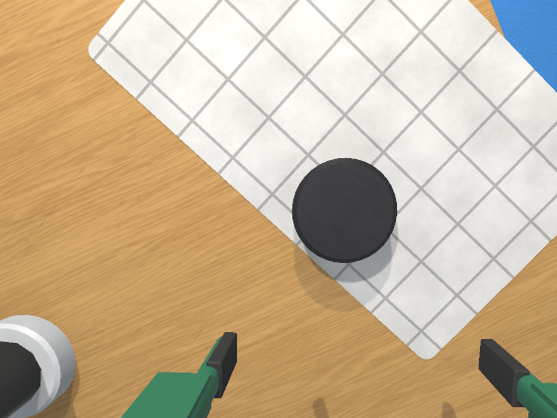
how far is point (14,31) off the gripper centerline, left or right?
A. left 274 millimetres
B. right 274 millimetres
A.
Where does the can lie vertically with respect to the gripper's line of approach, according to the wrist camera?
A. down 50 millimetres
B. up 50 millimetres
B.
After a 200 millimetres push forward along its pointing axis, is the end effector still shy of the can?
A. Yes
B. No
B.
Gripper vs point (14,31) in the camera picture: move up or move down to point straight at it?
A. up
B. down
A.
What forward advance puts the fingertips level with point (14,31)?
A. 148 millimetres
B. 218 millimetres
A.
